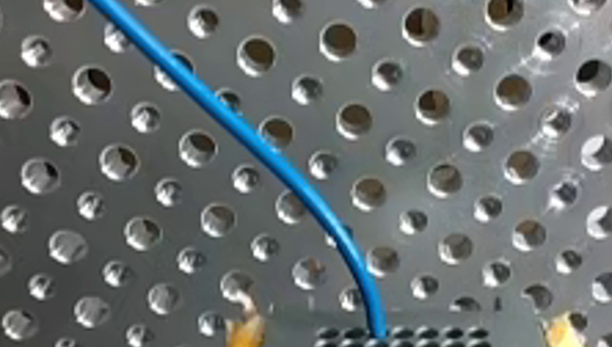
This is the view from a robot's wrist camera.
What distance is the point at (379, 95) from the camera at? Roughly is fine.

21 cm

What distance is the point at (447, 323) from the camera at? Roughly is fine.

13 cm

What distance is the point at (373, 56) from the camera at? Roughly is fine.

20 cm

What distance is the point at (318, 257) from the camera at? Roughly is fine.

22 cm

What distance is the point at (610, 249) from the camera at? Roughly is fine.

22 cm

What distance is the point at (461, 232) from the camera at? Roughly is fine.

22 cm

